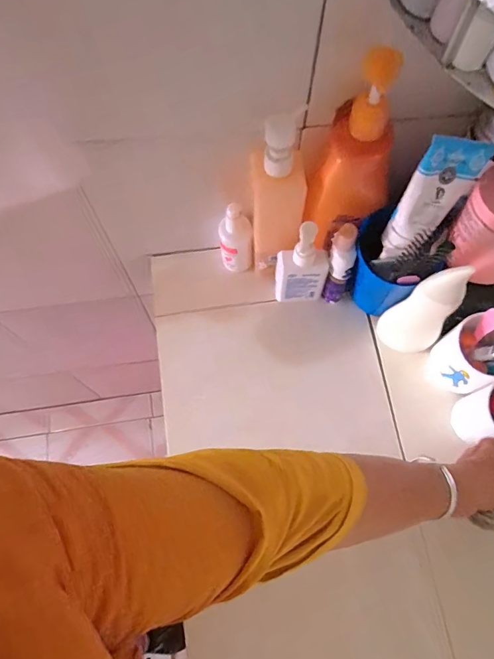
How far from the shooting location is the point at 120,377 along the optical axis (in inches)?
40.61

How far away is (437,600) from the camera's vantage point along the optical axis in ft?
1.806

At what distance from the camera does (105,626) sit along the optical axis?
16.7cm

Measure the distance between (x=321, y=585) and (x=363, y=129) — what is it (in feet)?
2.087

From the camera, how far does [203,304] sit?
61.4 cm

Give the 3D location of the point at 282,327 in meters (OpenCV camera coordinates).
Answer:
(0.050, -0.001, 0.587)

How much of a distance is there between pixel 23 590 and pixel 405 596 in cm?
61.5

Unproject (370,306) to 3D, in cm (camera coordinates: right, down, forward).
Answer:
(17.5, -3.1, 58.5)

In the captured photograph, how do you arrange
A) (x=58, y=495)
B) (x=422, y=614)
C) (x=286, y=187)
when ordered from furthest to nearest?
(x=422, y=614) → (x=286, y=187) → (x=58, y=495)

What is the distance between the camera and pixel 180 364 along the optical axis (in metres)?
0.581

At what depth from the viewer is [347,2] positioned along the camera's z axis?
35.9 cm

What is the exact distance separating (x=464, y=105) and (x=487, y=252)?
15.2 centimetres

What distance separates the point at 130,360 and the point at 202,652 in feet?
2.067

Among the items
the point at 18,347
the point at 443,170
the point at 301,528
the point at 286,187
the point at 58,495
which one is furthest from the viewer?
the point at 18,347

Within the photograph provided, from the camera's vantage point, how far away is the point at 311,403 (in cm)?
56.0

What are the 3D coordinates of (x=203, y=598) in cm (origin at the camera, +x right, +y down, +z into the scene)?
(-2.3, 14.1, 20.9)

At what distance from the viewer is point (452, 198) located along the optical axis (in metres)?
0.436

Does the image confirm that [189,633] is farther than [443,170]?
Yes

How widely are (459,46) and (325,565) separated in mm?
676

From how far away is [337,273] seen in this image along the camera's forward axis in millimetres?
530

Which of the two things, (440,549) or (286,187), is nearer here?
(286,187)

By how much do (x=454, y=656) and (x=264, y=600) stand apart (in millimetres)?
278

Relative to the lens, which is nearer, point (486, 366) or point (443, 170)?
point (443, 170)
